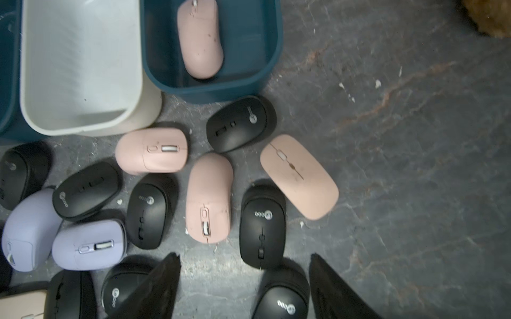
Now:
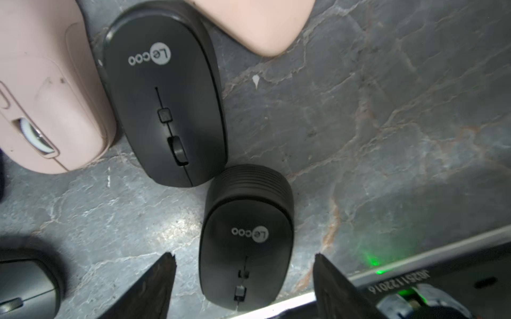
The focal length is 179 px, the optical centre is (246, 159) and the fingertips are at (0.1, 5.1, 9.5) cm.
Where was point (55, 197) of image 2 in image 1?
[187, 248]
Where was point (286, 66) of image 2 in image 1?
[317, 222]
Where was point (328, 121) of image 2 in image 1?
[335, 256]
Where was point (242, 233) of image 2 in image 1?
[283, 306]
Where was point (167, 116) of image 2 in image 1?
[262, 238]
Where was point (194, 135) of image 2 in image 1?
[270, 248]
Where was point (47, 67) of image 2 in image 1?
[223, 206]
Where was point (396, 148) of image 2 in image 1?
[372, 284]
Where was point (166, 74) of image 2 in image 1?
[268, 223]
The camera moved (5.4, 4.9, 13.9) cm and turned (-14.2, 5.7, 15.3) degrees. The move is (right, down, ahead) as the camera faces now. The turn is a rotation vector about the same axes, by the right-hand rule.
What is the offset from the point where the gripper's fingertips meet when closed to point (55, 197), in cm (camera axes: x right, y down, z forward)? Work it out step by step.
Same point in image 1: (187, 248)
Lens distortion: small
Corrected for the turn = (187, 248) rotated by (14.2, -5.7, -15.3) degrees = (192, 213)
Parallax in x = 192 - 55 = 137 px
Pixels from centre = 192 - 246 = -54 px
Depth = (focal length * move right - pixels from centre * move ahead) / parallax = (179 * 5.4 - (-54) * 13.9) / 137 = (966.6 - (-750.6)) / 137 = 1717.2 / 137 = 12.5 cm
Right of the camera ~ -13.3 cm
Down from the camera ~ 2.5 cm
Offset = (right, down, depth) - fingertips = (-13.3, 2.5, 12.5) - (0.1, 5.1, 9.5) = (-13.4, -2.6, 3.0) cm
Is that point where the fingertips would close? no
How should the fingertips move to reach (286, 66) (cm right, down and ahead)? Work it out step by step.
Same point in image 1: (317, 222)
Lens distortion: small, but non-square pixels can throw off triangulation
Estimated depth ~ 11.6 cm
Right of the camera ~ 2.6 cm
Down from the camera ~ -5.7 cm
Offset = (right, down, depth) - fingertips = (2.6, -5.7, 11.6) - (0.1, 5.1, 9.5) = (2.5, -10.8, 2.1) cm
Is that point where the fingertips would close? no
